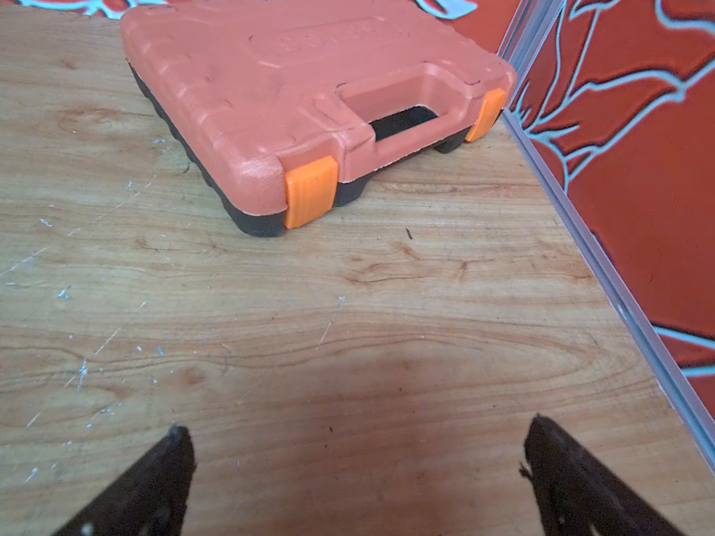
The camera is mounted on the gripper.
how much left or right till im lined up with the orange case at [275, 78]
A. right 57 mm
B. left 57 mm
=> B. left 57 mm
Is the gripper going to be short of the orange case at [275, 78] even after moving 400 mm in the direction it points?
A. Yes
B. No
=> B. No
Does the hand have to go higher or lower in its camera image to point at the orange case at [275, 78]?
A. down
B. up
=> B. up
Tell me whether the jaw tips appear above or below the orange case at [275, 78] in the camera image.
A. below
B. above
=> A. below
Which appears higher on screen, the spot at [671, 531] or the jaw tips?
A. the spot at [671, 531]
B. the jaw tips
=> B. the jaw tips
